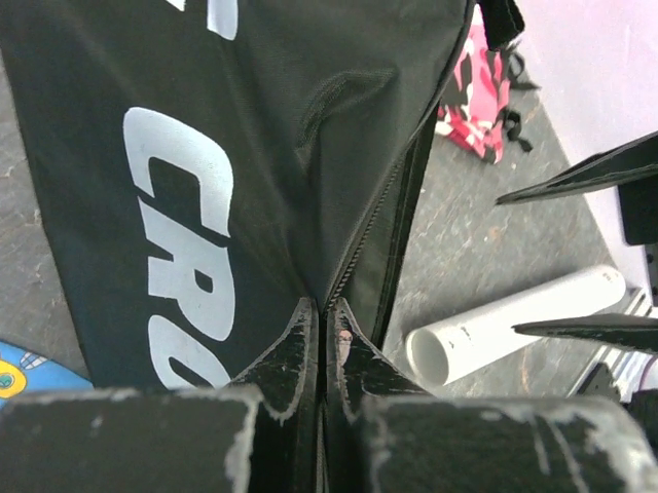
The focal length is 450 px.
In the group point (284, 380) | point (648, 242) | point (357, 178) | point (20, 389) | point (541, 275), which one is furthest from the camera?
point (541, 275)

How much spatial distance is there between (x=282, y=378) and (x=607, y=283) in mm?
710

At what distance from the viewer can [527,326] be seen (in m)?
0.260

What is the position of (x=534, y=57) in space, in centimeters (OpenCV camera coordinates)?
(35.0, -32.4, 75.5)

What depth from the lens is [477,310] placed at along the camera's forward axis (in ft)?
1.737

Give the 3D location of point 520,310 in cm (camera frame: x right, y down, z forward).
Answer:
(23.6, 7.9, 54.5)

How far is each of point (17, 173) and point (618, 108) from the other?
0.808 meters

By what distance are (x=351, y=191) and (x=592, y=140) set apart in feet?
2.576

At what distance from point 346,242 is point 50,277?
32.1 centimetres

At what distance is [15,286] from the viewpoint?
1.099 feet

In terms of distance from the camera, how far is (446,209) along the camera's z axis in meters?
0.590

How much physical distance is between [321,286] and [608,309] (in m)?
0.789

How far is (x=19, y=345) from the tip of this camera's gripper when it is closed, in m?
0.298

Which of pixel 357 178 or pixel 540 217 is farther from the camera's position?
pixel 540 217

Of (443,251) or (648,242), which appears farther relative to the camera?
(443,251)

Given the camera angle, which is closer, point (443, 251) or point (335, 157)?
point (335, 157)

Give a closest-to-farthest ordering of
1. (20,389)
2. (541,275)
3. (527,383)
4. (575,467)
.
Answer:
(575,467) → (20,389) → (527,383) → (541,275)

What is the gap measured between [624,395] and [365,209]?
0.817 metres

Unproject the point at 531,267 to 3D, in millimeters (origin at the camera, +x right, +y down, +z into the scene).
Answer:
(302, 31, 662)

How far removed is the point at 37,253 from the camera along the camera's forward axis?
0.345 m

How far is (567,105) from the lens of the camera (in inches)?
29.62

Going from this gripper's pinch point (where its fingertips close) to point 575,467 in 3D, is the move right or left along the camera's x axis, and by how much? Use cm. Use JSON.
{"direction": "right", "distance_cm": 1.8}

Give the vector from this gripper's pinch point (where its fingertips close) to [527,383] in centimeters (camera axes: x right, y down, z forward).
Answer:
(27.8, 17.2, 46.4)

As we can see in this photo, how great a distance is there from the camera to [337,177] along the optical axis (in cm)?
12.0

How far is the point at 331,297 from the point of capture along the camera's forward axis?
12.4 centimetres

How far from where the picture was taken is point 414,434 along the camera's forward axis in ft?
0.102

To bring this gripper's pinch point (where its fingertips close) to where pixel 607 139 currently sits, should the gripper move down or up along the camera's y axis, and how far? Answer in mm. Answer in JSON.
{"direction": "up", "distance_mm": 198}
